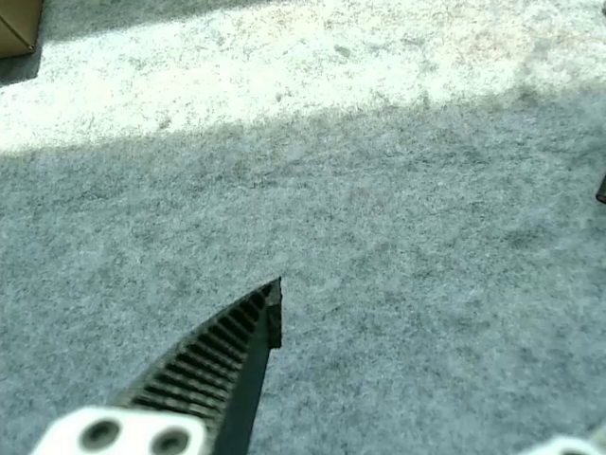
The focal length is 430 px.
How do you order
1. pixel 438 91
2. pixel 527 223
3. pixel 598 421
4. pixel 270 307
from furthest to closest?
pixel 438 91 → pixel 527 223 → pixel 598 421 → pixel 270 307

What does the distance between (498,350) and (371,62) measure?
143mm

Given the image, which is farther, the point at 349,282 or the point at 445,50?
the point at 445,50

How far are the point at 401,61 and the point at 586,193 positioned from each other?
0.10 m

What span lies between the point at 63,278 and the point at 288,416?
11.8 centimetres

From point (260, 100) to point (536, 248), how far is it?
0.14 m

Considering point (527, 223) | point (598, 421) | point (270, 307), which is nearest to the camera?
point (270, 307)

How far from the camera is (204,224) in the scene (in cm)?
19.3

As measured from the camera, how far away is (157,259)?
0.19 meters

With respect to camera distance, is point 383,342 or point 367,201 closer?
point 383,342

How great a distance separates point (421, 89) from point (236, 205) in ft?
0.34

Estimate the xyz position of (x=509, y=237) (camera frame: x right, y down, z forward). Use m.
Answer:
(0.082, 0.004, 0.170)

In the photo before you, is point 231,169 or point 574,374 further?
point 231,169

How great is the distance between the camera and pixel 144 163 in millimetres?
211

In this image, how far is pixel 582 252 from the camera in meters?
0.16

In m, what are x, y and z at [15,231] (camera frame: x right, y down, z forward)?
(-0.139, 0.002, 0.208)

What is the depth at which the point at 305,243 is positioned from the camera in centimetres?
18.2

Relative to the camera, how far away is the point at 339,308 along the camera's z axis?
0.17 m

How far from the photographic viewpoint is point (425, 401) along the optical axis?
153 mm

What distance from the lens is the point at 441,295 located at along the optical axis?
0.17 meters

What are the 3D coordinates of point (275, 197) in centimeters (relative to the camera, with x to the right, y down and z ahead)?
(-1.2, -1.4, 19.2)

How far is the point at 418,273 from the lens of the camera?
17.0 cm

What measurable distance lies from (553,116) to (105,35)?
241 millimetres
